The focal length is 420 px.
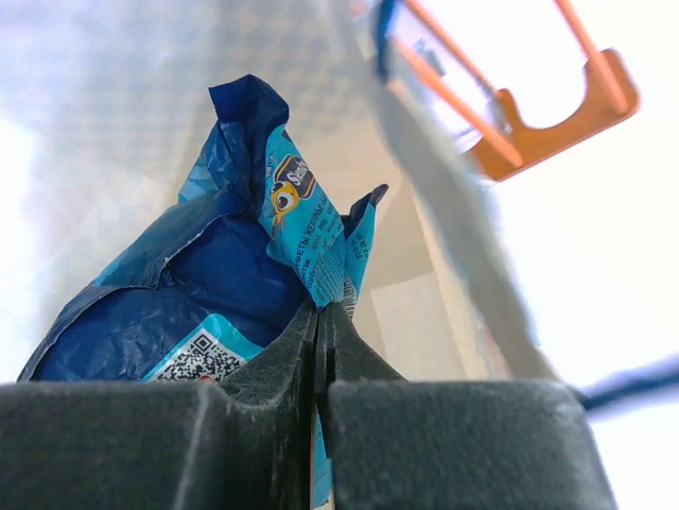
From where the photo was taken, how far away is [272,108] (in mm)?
163

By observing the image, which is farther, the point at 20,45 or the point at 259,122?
the point at 20,45

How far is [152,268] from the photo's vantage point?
14.4 cm

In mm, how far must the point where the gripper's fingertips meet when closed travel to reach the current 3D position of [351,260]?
27

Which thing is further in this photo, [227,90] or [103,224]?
[103,224]

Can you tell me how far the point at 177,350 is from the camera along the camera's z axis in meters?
0.129

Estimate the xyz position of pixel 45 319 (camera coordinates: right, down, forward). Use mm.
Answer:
(-181, 38, 252)

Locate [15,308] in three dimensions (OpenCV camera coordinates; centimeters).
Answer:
(-19.3, 3.0, 24.4)

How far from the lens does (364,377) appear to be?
0.081m

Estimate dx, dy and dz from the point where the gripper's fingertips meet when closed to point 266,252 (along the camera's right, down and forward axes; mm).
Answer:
(-21, -20, 4)

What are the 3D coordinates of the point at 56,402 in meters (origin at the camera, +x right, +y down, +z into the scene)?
(-0.023, 0.012, 0.033)

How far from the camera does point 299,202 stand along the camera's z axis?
0.496ft

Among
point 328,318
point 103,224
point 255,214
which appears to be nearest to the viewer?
point 328,318

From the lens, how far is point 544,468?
1.19 inches

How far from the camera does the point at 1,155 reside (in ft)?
0.877

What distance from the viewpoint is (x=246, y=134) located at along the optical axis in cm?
16.6

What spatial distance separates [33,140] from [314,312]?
0.900ft

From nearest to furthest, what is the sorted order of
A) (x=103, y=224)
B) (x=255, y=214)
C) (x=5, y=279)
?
1. (x=255, y=214)
2. (x=5, y=279)
3. (x=103, y=224)

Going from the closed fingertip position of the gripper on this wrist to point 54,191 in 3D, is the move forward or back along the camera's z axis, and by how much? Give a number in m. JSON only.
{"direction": "forward", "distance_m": 0.133}

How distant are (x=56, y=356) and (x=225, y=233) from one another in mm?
65

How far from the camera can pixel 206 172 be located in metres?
0.172

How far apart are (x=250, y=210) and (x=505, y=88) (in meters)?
0.588

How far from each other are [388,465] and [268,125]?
0.491 ft

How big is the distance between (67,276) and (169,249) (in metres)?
0.170

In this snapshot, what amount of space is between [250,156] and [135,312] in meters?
0.072

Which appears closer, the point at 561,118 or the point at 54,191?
the point at 54,191

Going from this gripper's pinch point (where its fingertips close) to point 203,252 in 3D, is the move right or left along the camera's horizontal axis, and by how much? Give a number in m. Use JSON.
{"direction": "left", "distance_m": 0.043}
